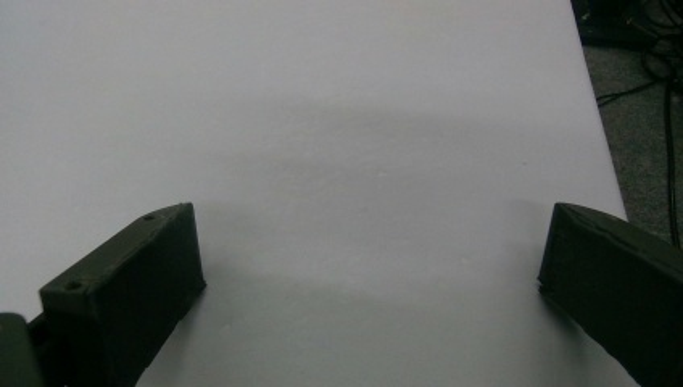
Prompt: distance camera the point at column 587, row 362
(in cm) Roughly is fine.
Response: 9 cm from the camera.

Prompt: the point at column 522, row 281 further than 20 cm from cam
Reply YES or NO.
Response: NO

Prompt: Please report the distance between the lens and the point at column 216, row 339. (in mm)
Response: Its depth is about 101 mm.

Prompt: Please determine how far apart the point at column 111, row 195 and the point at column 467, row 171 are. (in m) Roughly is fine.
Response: Close to 0.13 m.

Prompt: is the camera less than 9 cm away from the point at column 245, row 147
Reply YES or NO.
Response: NO

